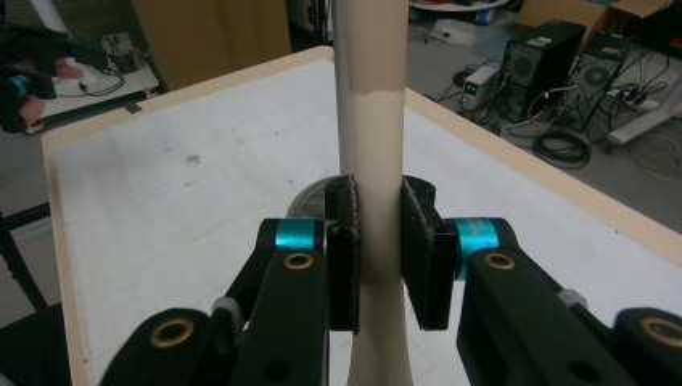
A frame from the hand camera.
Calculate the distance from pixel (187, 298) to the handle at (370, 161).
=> 31.7 cm
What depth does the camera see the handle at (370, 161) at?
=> 9.0 cm
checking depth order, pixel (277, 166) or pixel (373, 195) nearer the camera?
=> pixel (373, 195)
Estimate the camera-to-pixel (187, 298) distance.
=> 34.1 cm
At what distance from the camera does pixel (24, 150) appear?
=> 166.3 cm
